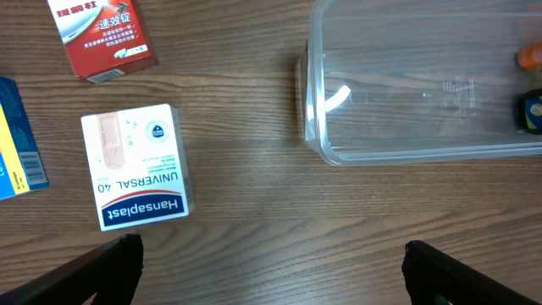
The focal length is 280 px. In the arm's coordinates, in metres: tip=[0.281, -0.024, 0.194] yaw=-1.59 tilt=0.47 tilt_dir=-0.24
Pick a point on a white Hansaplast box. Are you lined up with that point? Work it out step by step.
White Hansaplast box: pixel (135, 178)
Going straight down, the gripper lands at: (250, 184)
Offset right in the picture ≈ -0.107 m
Offset up in the picture ≈ 0.009 m
Picture right, in the arm's axes = (cos(yaw), sin(yaw)) = (cos(-1.59), sin(-1.59)) = (-0.019, -1.000)
Picture up, in the arm's axes = (-sin(yaw), cos(yaw)) = (1.000, -0.019)
Move = offset right × picture right + offset up × picture up = -0.107 × (-0.019, -1.000) + 0.009 × (1.000, -0.019) = (0.011, 0.107) m
Goal = tip + move = (0.281, -0.024) + (0.011, 0.107) = (0.292, 0.083) m
Length of the move = √(0.011² + 0.107²) = 0.108 m
Lined up (within 0.02 m)? 0.108 ≥ 0.02, so no
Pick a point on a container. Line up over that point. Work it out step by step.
Container: pixel (406, 93)
Going straight down, the gripper lands at: (250, 184)
Offset right in the picture ≈ 0.179 m
Offset up in the picture ≈ 0.104 m
Picture right, in the arm's axes = (cos(yaw), sin(yaw)) = (cos(-1.59), sin(-1.59)) = (-0.019, -1.000)
Picture up, in the arm's axes = (-sin(yaw), cos(yaw)) = (1.000, -0.019)
Move = offset right × picture right + offset up × picture up = 0.179 × (-0.019, -1.000) + 0.104 × (1.000, -0.019) = (0.101, -0.181) m
Goal = tip + move = (0.281, -0.024) + (0.101, -0.181) = (0.382, -0.205) m
Length of the move = √(0.101² + (-0.181)²) = 0.207 m
Lined up before the move (within 0.02 m)? 0.207 ≥ 0.02, so no
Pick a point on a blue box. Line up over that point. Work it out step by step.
Blue box: pixel (13, 139)
Going straight down, the gripper lands at: (250, 184)
Offset right in the picture ≈ -0.218 m
Offset up in the picture ≈ 0.044 m
Picture right, in the arm's axes = (cos(yaw), sin(yaw)) = (cos(-1.59), sin(-1.59)) = (-0.019, -1.000)
Picture up, in the arm's axes = (-sin(yaw), cos(yaw)) = (1.000, -0.019)
Move = offset right × picture right + offset up × picture up = -0.218 × (-0.019, -1.000) + 0.044 × (1.000, -0.019) = (0.048, 0.217) m
Goal = tip + move = (0.281, -0.024) + (0.048, 0.217) = (0.329, 0.193) m
Length of the move = √(0.048² + 0.217²) = 0.222 m
Lined up before the move (within 0.02 m)? 0.222 ≥ 0.02, so no
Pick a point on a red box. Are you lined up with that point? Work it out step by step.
Red box: pixel (102, 38)
Going straight down, the gripper lands at: (250, 184)
Offset right in the picture ≈ -0.141 m
Offset up in the picture ≈ 0.139 m
Picture right, in the arm's axes = (cos(yaw), sin(yaw)) = (cos(-1.59), sin(-1.59)) = (-0.019, -1.000)
Picture up, in the arm's axes = (-sin(yaw), cos(yaw)) = (1.000, -0.019)
Move = offset right × picture right + offset up × picture up = -0.141 × (-0.019, -1.000) + 0.139 × (1.000, -0.019) = (0.142, 0.138) m
Goal = tip + move = (0.281, -0.024) + (0.142, 0.138) = (0.423, 0.114) m
Length of the move = √(0.142² + 0.138²) = 0.198 m
Lined up (within 0.02 m)? 0.198 ≥ 0.02, so no
